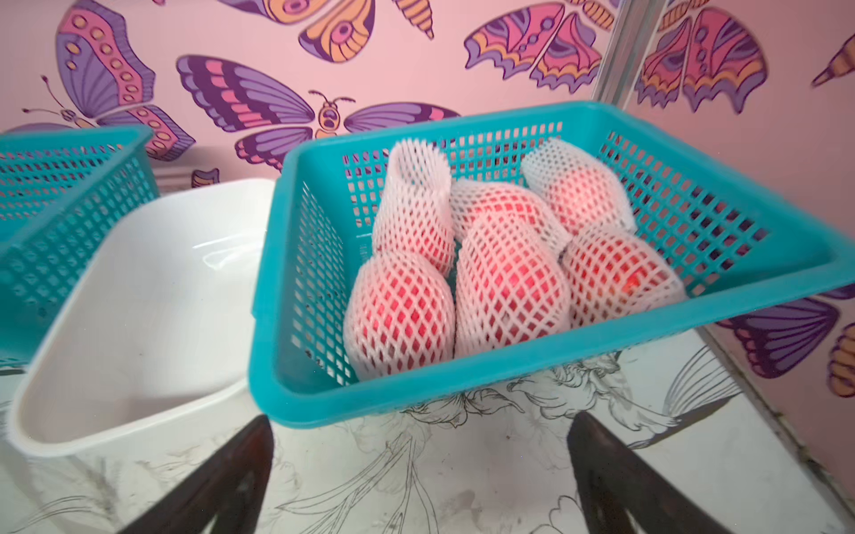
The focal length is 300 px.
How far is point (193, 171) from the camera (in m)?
0.467
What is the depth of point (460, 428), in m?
0.217
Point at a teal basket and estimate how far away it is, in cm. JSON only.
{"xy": [509, 374], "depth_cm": 13.5}
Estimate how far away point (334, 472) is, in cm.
20.2
